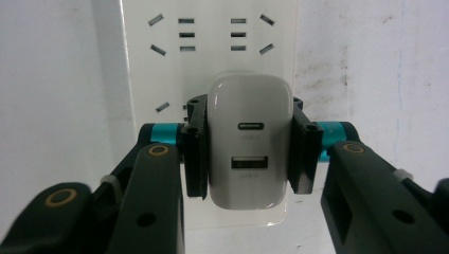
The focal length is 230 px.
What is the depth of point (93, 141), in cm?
15.1
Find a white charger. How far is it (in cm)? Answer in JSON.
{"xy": [251, 153], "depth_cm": 8.9}
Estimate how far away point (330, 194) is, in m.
0.074
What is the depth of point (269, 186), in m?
0.093
